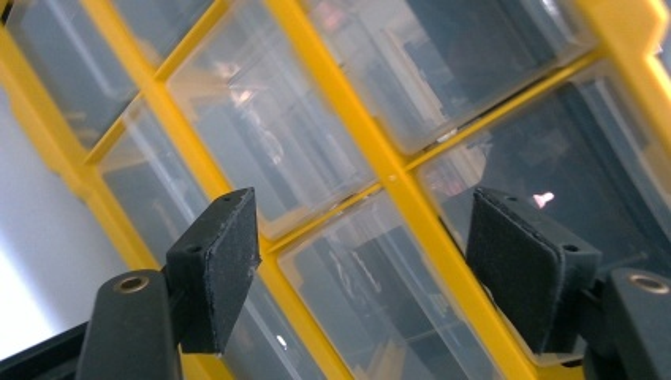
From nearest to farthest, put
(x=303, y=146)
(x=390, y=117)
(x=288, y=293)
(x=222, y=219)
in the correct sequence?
(x=222, y=219), (x=390, y=117), (x=303, y=146), (x=288, y=293)

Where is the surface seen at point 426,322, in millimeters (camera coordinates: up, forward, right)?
(-69, 178, 48)

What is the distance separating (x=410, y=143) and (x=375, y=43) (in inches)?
1.90

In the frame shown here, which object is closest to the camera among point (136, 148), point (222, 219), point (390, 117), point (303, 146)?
point (222, 219)

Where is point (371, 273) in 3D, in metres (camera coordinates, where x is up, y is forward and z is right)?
(-0.044, 0.183, 0.020)

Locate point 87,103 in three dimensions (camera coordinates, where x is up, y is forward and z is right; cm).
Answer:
(5.9, 23.5, -17.0)

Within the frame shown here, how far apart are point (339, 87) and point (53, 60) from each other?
0.218 meters

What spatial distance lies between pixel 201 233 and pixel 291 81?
0.383 feet

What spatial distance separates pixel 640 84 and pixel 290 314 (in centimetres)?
18.9

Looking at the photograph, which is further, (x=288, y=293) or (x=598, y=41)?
(x=288, y=293)

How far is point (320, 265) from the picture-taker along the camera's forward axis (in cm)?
19.3

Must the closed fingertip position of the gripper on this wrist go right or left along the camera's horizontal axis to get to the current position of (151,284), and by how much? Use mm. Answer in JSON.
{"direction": "left", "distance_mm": 44}

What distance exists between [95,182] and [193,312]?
222 mm

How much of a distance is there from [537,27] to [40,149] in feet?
1.011

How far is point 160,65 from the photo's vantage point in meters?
0.199

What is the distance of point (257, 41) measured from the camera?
176mm

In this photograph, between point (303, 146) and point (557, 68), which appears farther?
point (303, 146)

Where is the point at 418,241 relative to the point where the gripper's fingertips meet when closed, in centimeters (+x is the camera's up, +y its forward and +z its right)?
(-1.8, 5.0, 3.1)

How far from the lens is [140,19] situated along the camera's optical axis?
19.8cm

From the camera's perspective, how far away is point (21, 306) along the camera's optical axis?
198 millimetres

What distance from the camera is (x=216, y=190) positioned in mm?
200

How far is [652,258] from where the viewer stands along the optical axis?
13.2 centimetres

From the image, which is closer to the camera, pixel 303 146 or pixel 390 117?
pixel 390 117

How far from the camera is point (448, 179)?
157 millimetres

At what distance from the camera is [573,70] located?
0.123m

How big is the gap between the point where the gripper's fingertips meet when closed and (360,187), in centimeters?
5.9

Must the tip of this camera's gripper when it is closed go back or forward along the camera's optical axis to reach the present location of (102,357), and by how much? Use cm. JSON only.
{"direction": "back", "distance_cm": 6.3}
